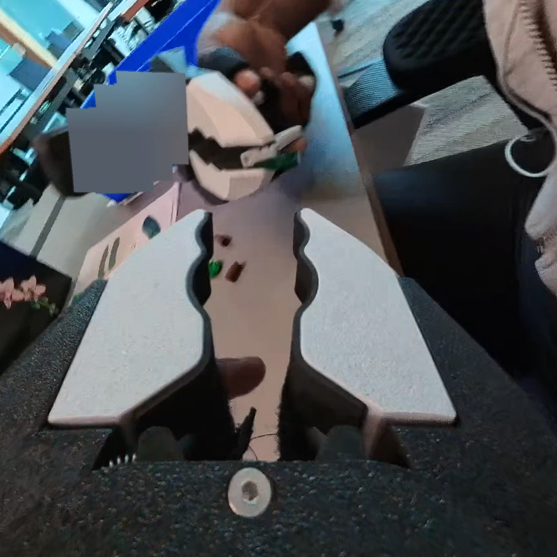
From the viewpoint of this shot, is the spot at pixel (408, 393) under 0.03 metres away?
no

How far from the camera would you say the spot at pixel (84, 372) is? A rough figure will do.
0.07 metres

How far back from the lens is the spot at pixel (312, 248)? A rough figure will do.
0.10 metres

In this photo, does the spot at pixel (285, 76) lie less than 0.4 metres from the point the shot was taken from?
yes

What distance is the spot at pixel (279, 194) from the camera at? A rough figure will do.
0.29 metres

